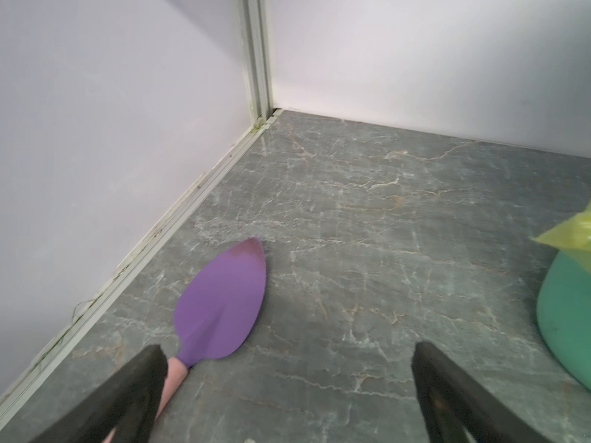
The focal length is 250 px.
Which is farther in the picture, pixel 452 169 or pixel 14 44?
pixel 452 169

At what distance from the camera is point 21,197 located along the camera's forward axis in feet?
0.650

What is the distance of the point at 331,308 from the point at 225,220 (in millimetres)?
148

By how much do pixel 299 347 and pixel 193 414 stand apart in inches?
3.32

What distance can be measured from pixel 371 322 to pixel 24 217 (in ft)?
1.003

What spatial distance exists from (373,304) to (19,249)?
308 millimetres

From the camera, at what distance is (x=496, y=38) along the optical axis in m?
0.317

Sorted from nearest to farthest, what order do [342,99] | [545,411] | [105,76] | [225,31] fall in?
1. [545,411]
2. [105,76]
3. [225,31]
4. [342,99]

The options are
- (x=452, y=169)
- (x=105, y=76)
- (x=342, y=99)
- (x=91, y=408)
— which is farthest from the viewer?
(x=342, y=99)

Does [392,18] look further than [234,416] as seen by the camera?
Yes

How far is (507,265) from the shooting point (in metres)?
0.238

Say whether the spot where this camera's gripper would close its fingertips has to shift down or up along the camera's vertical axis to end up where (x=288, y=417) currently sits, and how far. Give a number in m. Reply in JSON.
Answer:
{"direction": "down", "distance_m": 0.073}

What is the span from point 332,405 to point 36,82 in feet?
1.070

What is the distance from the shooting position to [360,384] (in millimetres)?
180

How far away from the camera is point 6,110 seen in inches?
7.07

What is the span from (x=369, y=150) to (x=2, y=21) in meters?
0.375

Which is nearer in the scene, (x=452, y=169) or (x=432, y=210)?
(x=432, y=210)

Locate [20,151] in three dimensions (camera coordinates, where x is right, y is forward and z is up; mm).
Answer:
(-225, 192, 53)

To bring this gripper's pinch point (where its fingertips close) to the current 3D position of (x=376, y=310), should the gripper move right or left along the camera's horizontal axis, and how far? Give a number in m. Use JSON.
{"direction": "right", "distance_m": 0.073}

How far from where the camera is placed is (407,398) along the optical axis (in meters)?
0.175

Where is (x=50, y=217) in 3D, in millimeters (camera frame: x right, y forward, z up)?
(-227, 219, 4)

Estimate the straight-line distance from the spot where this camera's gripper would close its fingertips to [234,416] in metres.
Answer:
0.112

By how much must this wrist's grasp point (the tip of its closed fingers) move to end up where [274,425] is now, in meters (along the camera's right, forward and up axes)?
(-0.009, 0.072, -0.077)

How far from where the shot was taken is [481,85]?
34.9cm

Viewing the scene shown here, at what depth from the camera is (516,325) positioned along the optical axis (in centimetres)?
20.4

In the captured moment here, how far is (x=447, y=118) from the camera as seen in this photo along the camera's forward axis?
39.0 centimetres

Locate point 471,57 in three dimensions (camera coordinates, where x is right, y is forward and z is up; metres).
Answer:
(0.229, 0.335, 0.201)
